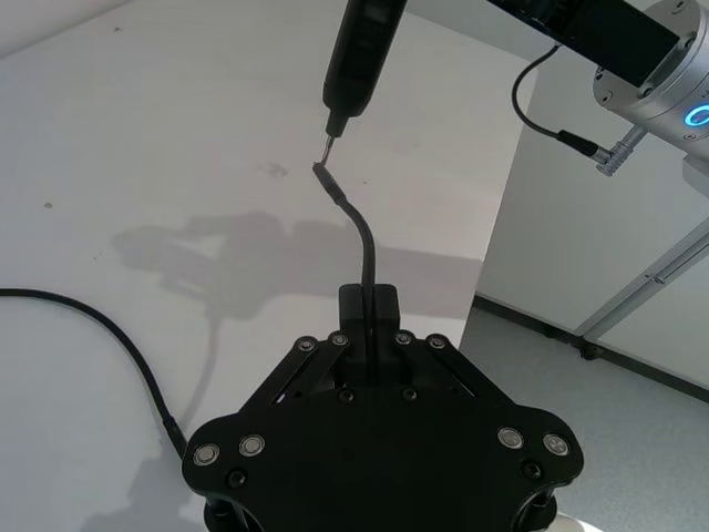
Operator: How far does pixel (433,137) lie from the point of view of this shot?
A) 119.3 cm
B) 56.5 cm
Robot: B)
Operator: Let me know the depth of pixel (51,269).
A) 194.1 cm
B) 30.4 cm
C) 56.3 cm
D) 104.6 cm
Robot: B)
Operator: What distance is pixel (479,338) from the camera at?
A) 116.6 cm
B) 26.4 cm
C) 55.5 cm
Robot: A)
Operator: Is pixel (296,365) nearer to the point the photo was taken from than pixel (430,483)?
A) Yes
B) No
Robot: B)
Operator: Work out which of pixel (396,175) and pixel (279,58) is closer to the camera.
A) pixel (279,58)
B) pixel (396,175)
Robot: B)
Operator: Pixel (396,175) to pixel (479,338), how far?
A) 78.9 cm
B) 37.5 cm
Robot: A)
